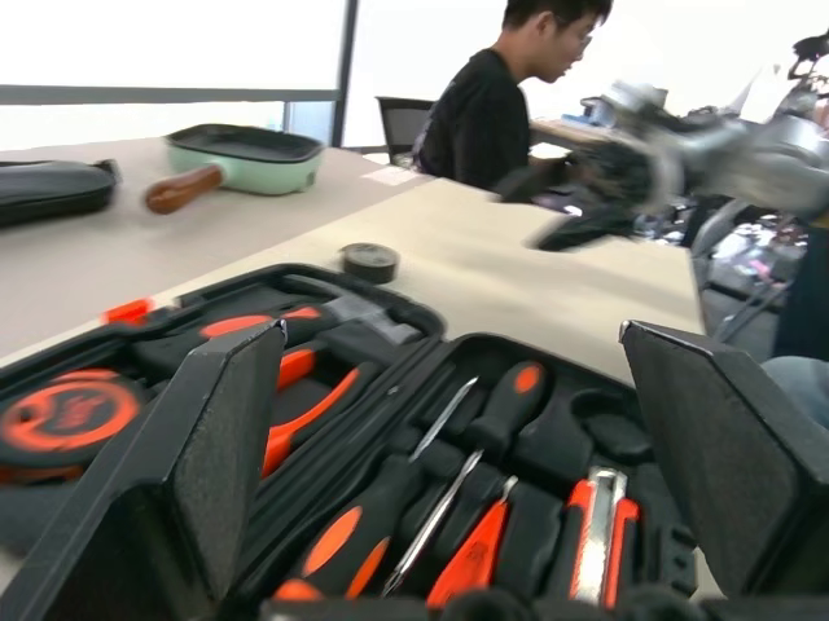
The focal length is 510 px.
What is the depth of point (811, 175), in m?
0.34
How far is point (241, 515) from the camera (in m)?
0.08
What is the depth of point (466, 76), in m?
1.04
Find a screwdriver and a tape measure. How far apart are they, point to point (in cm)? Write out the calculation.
Screwdriver: at (343, 556), depth ≈ 17.6 cm
Tape measure: at (369, 261), depth ≈ 44.5 cm
Offset in the image plane ≈ 12.9 cm
Depth offset = 44.5 - 17.6 = 26.9 cm
Distance = √(offset in the image plane² + depth offset²) = √(12.9² + 26.9²) = 29.8 cm
